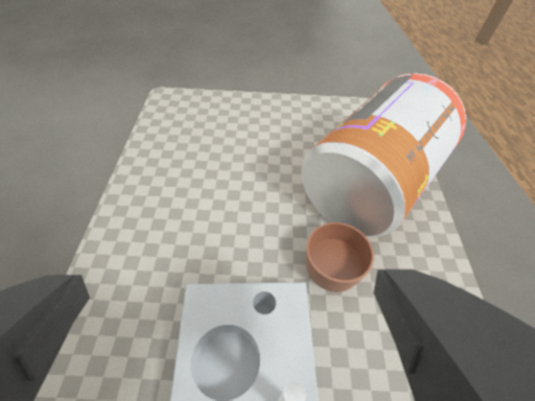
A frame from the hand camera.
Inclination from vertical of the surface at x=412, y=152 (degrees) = 57
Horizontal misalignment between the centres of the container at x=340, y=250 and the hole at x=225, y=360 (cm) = 9.1
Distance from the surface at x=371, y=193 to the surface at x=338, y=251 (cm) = 5.0
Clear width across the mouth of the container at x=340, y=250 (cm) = 3.9
